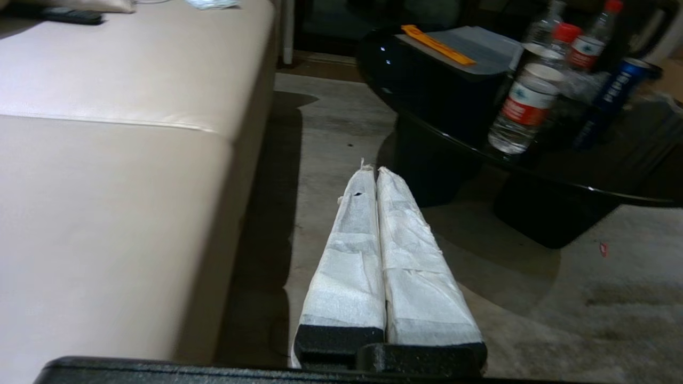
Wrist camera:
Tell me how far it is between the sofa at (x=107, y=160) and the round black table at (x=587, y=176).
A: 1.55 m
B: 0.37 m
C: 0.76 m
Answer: C: 0.76 m
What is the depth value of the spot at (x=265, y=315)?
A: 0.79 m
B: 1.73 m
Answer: A: 0.79 m
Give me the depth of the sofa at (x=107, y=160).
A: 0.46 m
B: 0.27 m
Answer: A: 0.46 m
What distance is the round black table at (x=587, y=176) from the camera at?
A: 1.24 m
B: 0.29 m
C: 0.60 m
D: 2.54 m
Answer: C: 0.60 m
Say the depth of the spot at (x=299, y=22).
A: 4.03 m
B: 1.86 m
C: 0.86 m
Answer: B: 1.86 m
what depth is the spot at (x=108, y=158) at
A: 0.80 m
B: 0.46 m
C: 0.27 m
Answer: B: 0.46 m
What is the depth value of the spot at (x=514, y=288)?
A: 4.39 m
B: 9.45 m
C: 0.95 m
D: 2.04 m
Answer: C: 0.95 m
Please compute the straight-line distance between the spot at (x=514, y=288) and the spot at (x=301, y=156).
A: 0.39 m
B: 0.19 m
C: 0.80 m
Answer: C: 0.80 m
